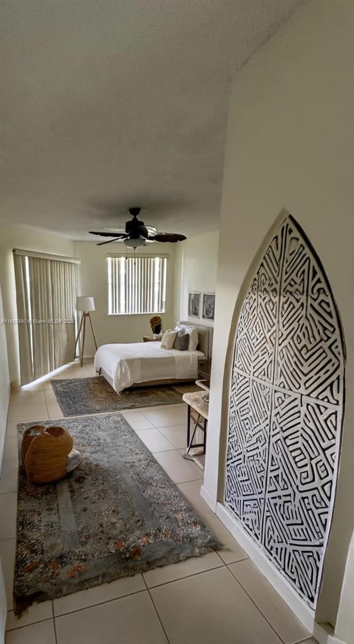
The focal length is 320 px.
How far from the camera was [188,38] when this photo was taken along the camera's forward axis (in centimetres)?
131

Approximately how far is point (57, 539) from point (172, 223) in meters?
4.10

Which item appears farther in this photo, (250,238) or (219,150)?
(219,150)

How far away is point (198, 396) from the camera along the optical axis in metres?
2.92

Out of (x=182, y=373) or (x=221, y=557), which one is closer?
(x=221, y=557)

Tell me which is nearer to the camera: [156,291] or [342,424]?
[342,424]

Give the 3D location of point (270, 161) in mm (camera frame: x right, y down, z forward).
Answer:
(461, -793, 1565)

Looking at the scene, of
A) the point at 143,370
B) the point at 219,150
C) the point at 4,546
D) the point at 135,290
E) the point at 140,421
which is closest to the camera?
the point at 4,546

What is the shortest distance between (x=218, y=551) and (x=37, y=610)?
3.30 ft

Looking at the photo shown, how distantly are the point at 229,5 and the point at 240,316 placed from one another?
1.36 meters

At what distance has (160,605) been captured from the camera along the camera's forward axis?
1603 mm

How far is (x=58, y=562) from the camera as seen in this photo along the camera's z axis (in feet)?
6.00

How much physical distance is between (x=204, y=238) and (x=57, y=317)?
3.04 metres

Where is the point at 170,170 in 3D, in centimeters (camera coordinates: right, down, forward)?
(-6, -129, 270)

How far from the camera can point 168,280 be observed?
23.2 ft

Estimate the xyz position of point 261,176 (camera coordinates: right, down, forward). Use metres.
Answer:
(0.44, -0.75, 1.63)

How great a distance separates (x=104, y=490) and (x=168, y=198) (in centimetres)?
294

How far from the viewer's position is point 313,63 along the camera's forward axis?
1.28 metres

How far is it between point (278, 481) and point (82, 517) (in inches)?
55.5

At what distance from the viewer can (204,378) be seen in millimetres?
3145

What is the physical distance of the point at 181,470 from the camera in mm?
2791

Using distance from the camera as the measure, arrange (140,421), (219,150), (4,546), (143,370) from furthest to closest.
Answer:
1. (143,370)
2. (140,421)
3. (219,150)
4. (4,546)

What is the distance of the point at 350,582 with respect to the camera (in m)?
1.25
